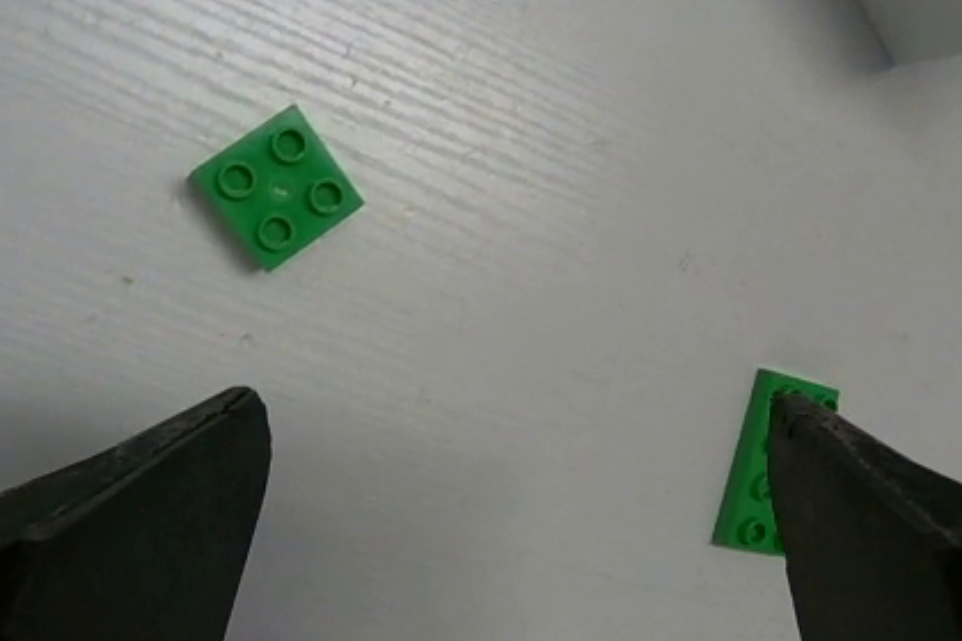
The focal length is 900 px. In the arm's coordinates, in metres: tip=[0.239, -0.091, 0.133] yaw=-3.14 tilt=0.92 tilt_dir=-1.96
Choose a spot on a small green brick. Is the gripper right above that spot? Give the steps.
Small green brick: pixel (276, 186)
Where the gripper would land: (337, 347)
Offset right in the image ≈ -0.021 m
Offset up in the image ≈ 0.043 m
Image right, in the arm's axes = (cos(yaw), sin(yaw)) = (cos(-3.14), sin(-3.14)) = (-1.000, -0.002)
Image up, in the arm's axes = (-sin(yaw), cos(yaw)) = (0.002, -1.000)
Move = offset right · image right + offset up · image up = -0.021 · (-1.000, -0.002) + 0.043 · (0.002, -1.000) = (0.021, -0.043) m
New position = tip + move = (0.239, -0.091) + (0.021, -0.043) = (0.260, -0.134) m
Length of the move = √(0.021² + (-0.043)²) = 0.048 m
Lined up (within 0.02 m)? 0.048 ≥ 0.02, so no
